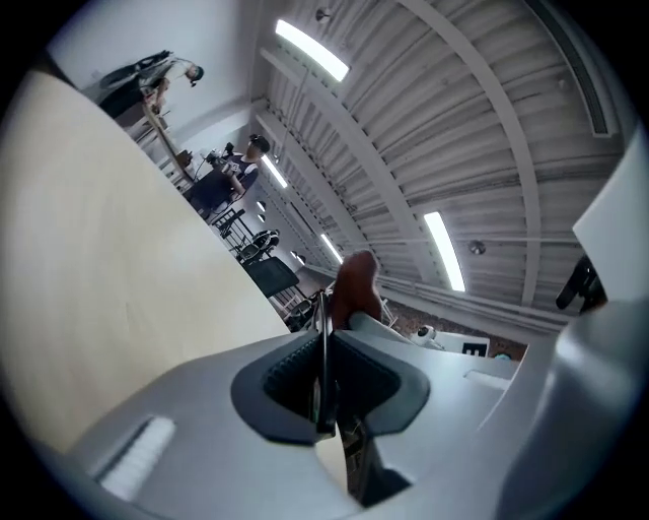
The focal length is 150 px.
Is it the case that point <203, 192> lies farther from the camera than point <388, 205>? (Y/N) N
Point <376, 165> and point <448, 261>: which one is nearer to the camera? point <448, 261>
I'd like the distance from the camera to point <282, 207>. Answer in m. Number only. 4.77
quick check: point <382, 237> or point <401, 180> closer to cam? point <401, 180>
